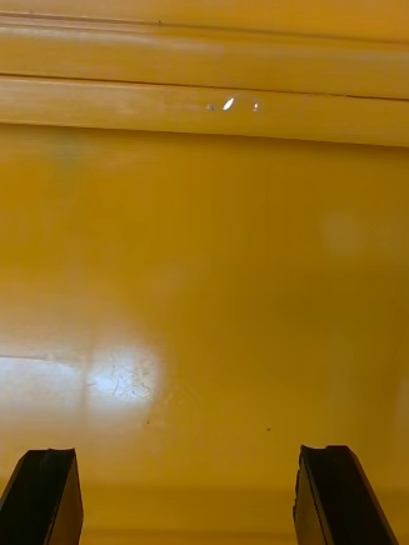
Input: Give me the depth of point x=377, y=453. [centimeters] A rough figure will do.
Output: roughly 31 cm
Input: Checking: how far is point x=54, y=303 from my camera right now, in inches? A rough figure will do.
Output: roughly 10 in
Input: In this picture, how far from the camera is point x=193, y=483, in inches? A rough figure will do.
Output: roughly 12 in
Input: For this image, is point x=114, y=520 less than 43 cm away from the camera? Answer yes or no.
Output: yes
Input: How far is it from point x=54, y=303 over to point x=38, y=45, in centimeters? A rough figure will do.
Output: roughly 14 cm
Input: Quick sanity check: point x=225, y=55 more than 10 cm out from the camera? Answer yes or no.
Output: yes
